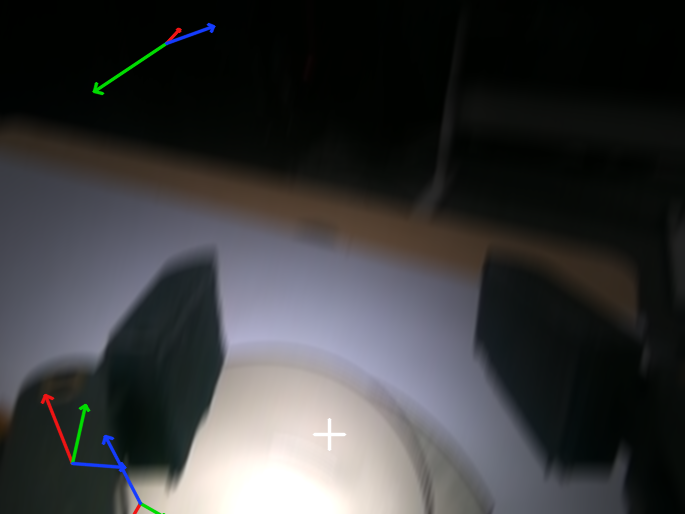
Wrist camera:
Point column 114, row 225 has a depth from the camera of 0.39 m.
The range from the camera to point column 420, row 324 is 0.30 m.
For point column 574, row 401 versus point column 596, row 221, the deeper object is point column 596, row 221.
